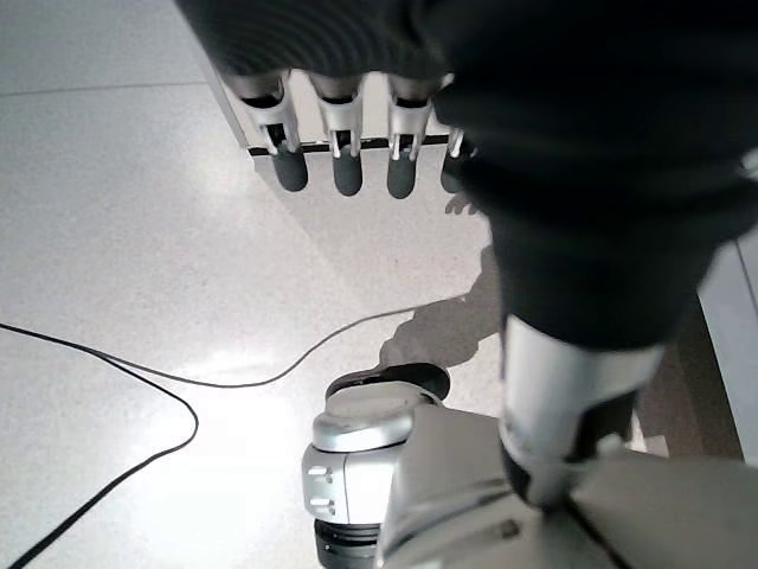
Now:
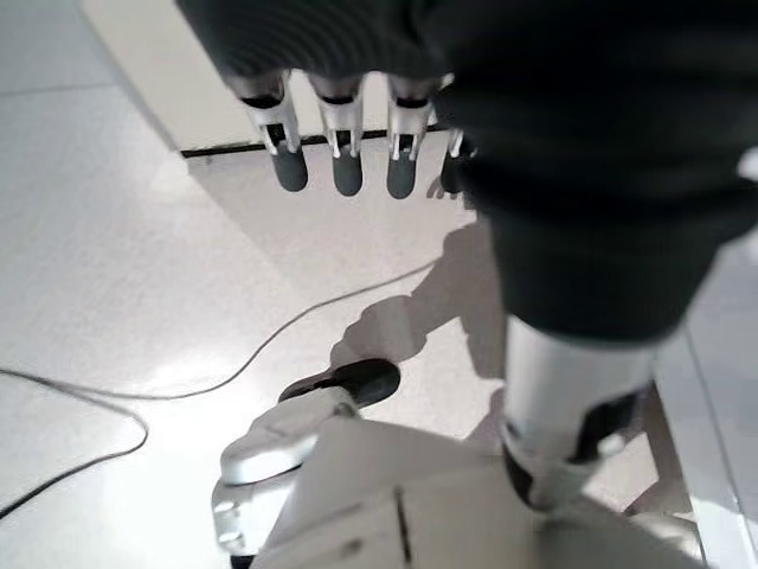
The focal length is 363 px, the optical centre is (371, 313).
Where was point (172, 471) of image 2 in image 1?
[221, 455]
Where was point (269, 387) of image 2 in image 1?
[320, 380]
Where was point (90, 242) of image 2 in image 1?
[161, 230]
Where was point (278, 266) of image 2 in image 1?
[334, 263]
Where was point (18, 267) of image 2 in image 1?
[93, 249]
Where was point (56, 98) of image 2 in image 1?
[138, 94]
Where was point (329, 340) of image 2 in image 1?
[379, 340]
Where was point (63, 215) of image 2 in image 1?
[138, 203]
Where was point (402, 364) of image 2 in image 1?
[451, 370]
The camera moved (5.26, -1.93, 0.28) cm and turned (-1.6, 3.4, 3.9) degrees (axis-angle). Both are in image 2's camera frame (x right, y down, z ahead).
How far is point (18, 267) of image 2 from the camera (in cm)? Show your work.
In image 1: (93, 249)
Lens distortion: too large to triangulate
Depth ≈ 62.2 cm
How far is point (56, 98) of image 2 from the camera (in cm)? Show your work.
In image 1: (138, 94)
Lens distortion: too large to triangulate
Depth ≈ 66.9 cm
